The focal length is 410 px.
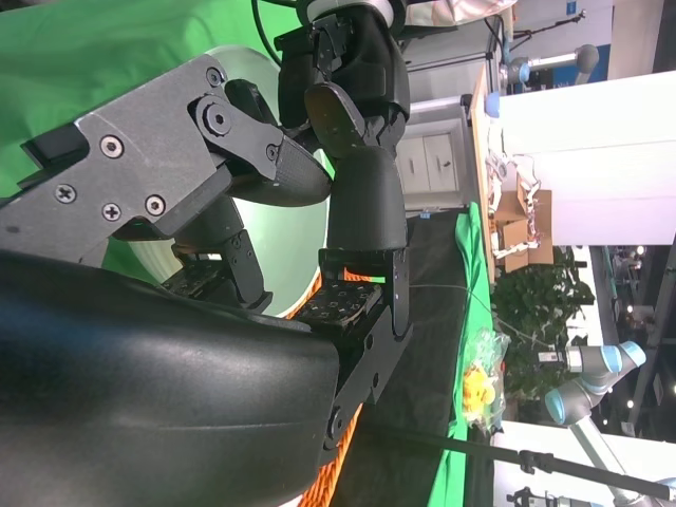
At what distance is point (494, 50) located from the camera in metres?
2.273

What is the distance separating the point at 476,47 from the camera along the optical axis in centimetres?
213.1

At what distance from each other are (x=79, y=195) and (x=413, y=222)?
134.7 cm

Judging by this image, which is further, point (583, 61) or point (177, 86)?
point (583, 61)

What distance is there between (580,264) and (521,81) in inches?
99.54

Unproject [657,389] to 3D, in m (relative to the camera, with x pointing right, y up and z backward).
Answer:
(3.638, -1.585, -4.702)

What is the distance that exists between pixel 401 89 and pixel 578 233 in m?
2.637

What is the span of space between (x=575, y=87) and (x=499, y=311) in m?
2.727

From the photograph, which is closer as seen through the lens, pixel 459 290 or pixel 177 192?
pixel 177 192

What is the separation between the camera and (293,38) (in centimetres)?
22.5

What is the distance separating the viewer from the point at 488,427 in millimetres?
1101

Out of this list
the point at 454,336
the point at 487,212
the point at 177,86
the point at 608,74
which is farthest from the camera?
the point at 608,74

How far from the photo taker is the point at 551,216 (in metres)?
2.311

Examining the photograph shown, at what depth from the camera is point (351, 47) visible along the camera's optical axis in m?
0.258

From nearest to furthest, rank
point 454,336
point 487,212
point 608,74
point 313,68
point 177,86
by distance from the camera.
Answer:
point 177,86, point 313,68, point 454,336, point 487,212, point 608,74

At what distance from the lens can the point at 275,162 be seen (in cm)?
13.5

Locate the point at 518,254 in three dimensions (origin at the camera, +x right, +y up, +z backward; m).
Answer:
(0.992, -0.009, -2.323)

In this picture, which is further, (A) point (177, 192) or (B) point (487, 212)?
(B) point (487, 212)

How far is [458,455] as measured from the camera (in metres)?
0.941

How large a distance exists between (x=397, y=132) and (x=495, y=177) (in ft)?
6.699

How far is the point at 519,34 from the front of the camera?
3.928m

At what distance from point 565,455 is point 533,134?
1535 millimetres

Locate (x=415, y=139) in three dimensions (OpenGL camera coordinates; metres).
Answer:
(0.376, 0.584, -2.132)
